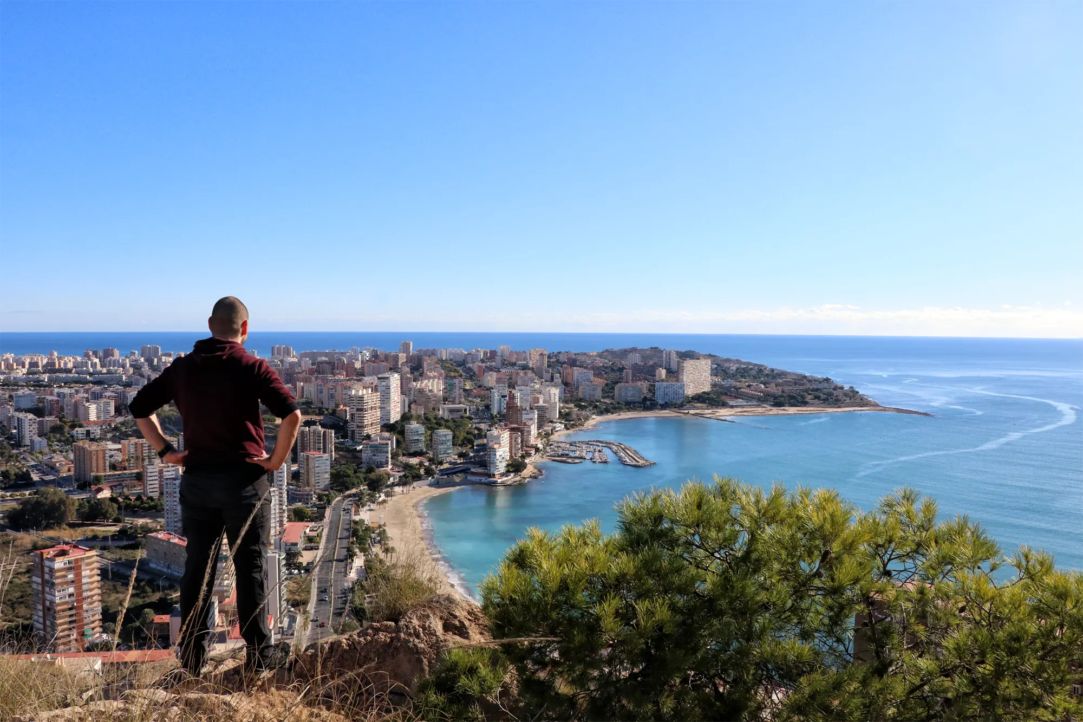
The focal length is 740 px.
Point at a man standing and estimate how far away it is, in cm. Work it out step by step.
Location: (223, 475)
Edge pixels: (216, 303), (249, 670)
Size in the image = √((249 − 216)² + (670 − 303)²) = 368 px
True size ≈ 175.2 cm
Distance = focal length × true size / size in the image = 740 × 175.2 / 368 = 352.3 cm
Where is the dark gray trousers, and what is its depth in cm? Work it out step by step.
Location: (250, 551)
Edge pixels: (198, 672), (228, 468)
Size in the image = √((228 − 198)² + (672 − 468)²) = 206 px
True size ≈ 97.8 cm
Distance = focal length × true size / size in the image = 740 × 97.8 / 206 = 351.3 cm
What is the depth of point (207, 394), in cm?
349.6
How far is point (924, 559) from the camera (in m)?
4.513
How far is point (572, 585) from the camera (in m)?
4.021
